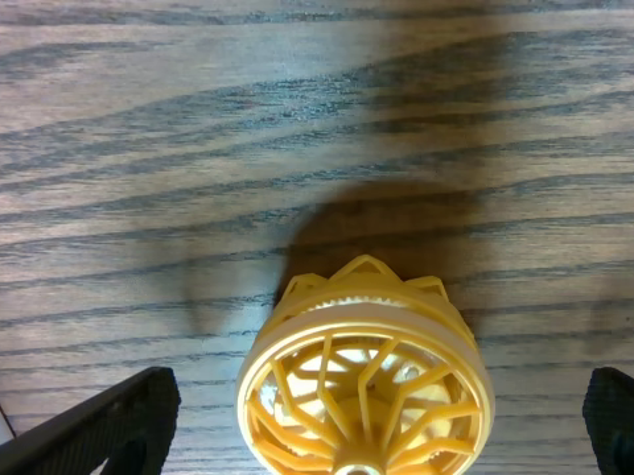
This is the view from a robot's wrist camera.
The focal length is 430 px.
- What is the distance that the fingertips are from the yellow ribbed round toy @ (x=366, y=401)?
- The gap from the gripper tips to the yellow ribbed round toy @ (x=366, y=401) is around 0.8 inches.
